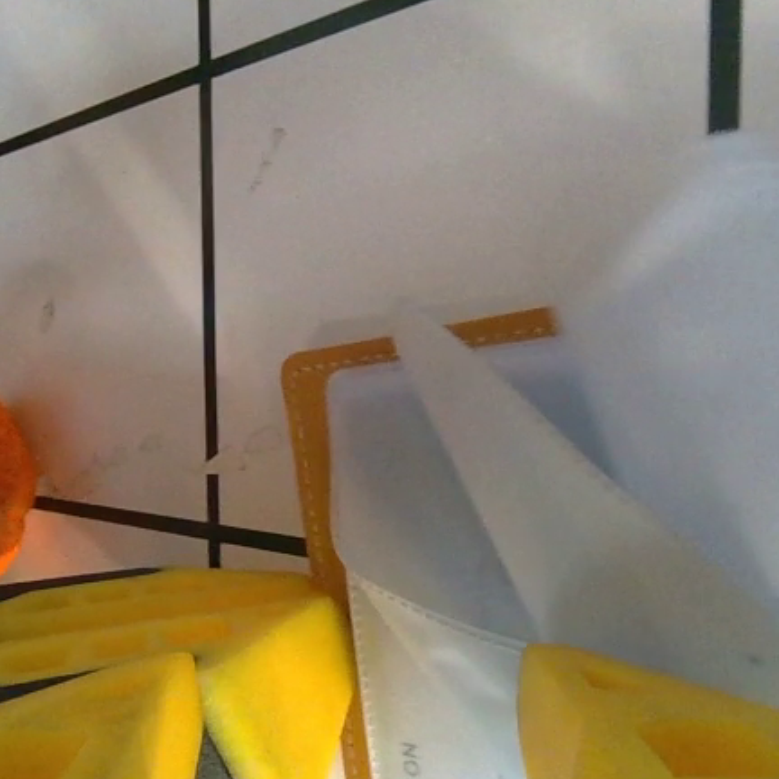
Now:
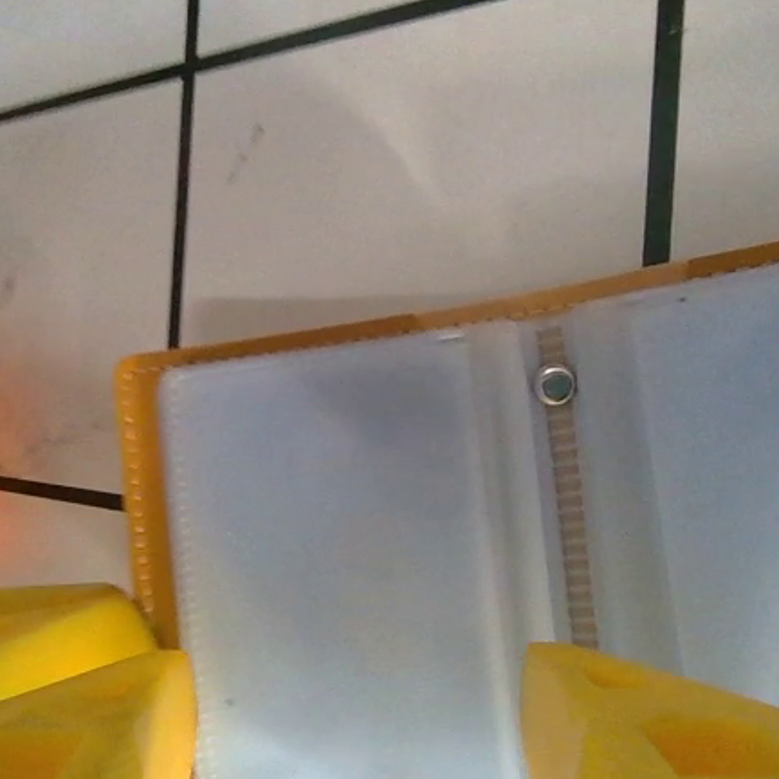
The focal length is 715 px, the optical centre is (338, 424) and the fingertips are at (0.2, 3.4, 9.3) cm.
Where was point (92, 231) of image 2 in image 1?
[124, 250]
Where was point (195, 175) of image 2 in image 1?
[218, 184]
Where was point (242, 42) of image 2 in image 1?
[254, 40]
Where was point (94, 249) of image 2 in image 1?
[127, 269]
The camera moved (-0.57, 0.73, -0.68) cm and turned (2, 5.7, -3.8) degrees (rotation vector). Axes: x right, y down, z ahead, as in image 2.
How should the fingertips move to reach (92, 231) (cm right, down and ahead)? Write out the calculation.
Match in image 1: (124, 250)
Lens distortion: small
Without the rotation = (124, 250) rotated by (-2, -5.7, 3.8) degrees = (58, 254)
Parallax in x = 58 − 92 = -34 px
Pixels from centre = 58 − 338 = -280 px
Depth = (focal length × move right − pixels from centre × move ahead) / parallax = (715 × (-0.57) − (-280) × (-0.68)) / (-34) = (-407.55 − 190.4) / (-34) = -597.95 / (-34) = 17.6 cm
Right of the camera = (x − centre x) × depth / focal length = (92 − 338) × 17.6 / 715 = -6.1 cm
Down from the camera = (y − centre y) × depth / focal length = (231 − 424) × 17.6 / 715 = -4.8 cm
From the fingertips = (right, down, depth) − fingertips = (-6.1, -4.8, 17.6) − (0.2, 3.4, 9.3) = (-6.3, -8.2, 8.3) cm
If I closed now, would that point be between the fingertips? no
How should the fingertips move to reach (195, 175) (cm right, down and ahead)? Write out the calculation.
Match in image 1: (218, 184)
Lens distortion: small
Without the rotation = (218, 184) rotated by (-2, -5.7, 3.8) degrees = (161, 197)
Parallax in x = 161 − 195 = -34 px
Pixels from centre = 161 − 338 = -177 px
Depth = (focal length × move right − pixels from centre × move ahead) / parallax = (715 × (-0.57) − (-177) × (-0.68)) / (-34) = (-407.55 − 120.36) / (-34) = -527.91 / (-34) = 15.5 cm
Right of the camera = (x − centre x) × depth / focal length = (195 − 338) × 15.5 / 715 = -3.1 cm
Down from the camera = (y − centre y) × depth / focal length = (175 − 424) × 15.5 / 715 = -5.4 cm
From the fingertips = (right, down, depth) − fingertips = (-3.1, -5.4, 15.5) − (0.2, 3.4, 9.3) = (-3.3, -8.8, 6.2) cm
If I closed now, would that point be between the fingertips? no
